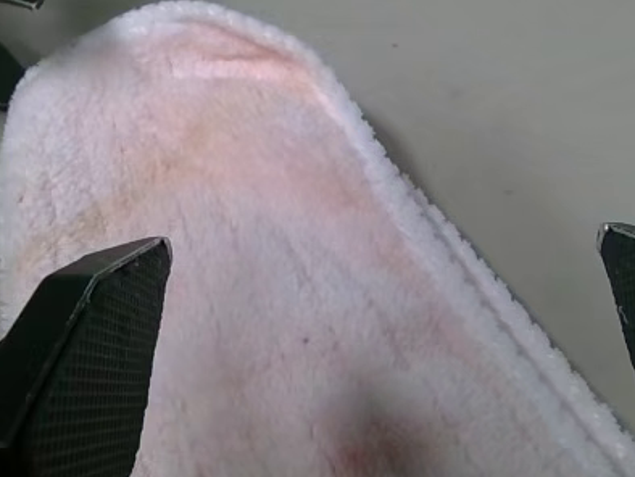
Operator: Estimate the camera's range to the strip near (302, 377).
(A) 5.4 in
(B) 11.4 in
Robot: A
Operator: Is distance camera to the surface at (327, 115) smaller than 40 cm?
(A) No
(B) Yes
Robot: B
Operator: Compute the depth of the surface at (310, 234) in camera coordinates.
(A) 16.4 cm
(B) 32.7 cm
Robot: A
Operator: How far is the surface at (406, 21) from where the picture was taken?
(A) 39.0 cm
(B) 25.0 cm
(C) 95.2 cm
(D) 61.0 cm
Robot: B
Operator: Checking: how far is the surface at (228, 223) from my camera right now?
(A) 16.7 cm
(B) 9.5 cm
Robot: A
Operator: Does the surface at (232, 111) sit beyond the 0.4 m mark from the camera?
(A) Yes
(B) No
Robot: B
